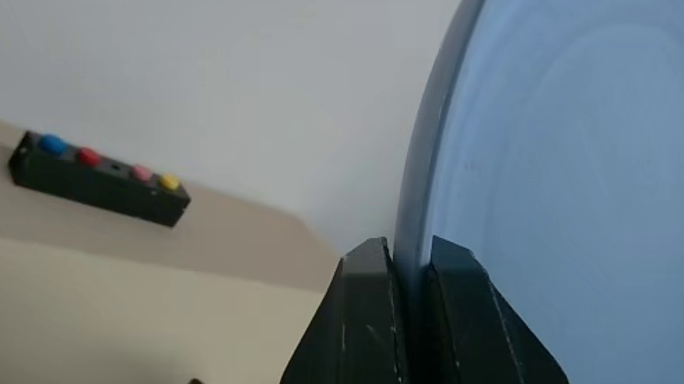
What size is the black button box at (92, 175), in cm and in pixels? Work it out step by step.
Real size: about 17.0 cm
Endpoints: (12, 154), (190, 202)
Size in the image = sqrt((190 - 12)^2 + (202 - 154)^2) = 184 px
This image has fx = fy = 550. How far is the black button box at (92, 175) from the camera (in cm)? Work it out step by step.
Distance = focal length * real size / size in the image = 550 * 17.0 / 184 = 50.8 cm
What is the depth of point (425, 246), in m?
0.082
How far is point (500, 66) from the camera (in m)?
0.115
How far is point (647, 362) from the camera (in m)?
0.164
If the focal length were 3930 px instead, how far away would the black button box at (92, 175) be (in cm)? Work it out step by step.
Distance = focal length * real size / size in the image = 3930 * 17.0 / 184 = 363.1 cm
